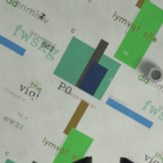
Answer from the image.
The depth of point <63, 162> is 14.6 inches.
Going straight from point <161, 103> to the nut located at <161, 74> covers 1.6 inches.
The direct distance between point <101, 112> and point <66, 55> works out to 3.5 inches.
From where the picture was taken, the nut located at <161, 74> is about 12.6 inches away.
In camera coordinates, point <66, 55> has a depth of 13.7 inches.
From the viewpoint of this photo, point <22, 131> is 14.7 inches away.
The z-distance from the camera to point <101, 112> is 13.8 inches.
